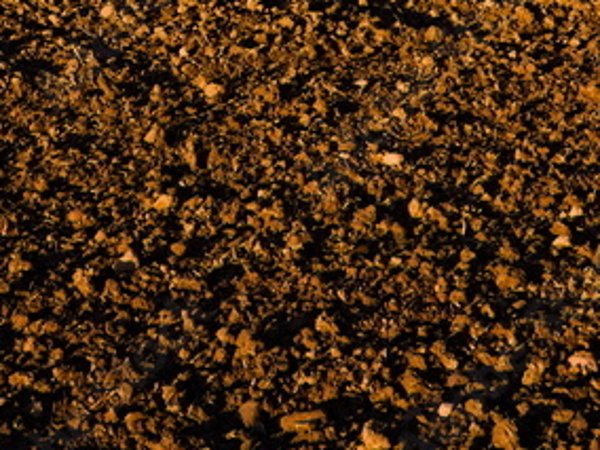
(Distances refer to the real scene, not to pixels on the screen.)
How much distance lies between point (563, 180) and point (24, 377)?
7.80 ft

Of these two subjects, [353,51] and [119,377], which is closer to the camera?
[119,377]

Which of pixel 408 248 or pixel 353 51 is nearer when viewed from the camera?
pixel 408 248

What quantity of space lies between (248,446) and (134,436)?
37cm

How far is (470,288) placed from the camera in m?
4.33

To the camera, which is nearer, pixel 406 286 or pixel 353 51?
pixel 406 286

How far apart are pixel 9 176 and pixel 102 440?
5.67 ft

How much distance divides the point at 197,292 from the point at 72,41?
244 centimetres

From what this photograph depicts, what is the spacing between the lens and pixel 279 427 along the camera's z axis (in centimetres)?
378

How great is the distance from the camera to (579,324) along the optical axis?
163 inches

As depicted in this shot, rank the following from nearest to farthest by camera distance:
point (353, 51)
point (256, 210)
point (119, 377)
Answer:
point (119, 377), point (256, 210), point (353, 51)

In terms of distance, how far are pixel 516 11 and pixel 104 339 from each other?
339 cm

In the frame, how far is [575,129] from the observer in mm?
5301

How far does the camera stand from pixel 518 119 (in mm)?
5404

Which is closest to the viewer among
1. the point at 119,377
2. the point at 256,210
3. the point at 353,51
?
the point at 119,377

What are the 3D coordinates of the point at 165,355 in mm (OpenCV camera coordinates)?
(-472, 457, 4072)

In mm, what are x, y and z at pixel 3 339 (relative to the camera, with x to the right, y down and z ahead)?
(-1068, 408, 4163)

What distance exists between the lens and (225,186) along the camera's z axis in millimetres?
4958

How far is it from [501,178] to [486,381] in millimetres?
1289

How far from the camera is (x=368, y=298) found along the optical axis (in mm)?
4297

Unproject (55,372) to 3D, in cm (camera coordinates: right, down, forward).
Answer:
(-84, 51, 399)

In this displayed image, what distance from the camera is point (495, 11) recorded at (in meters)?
6.47

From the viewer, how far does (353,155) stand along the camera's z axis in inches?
203
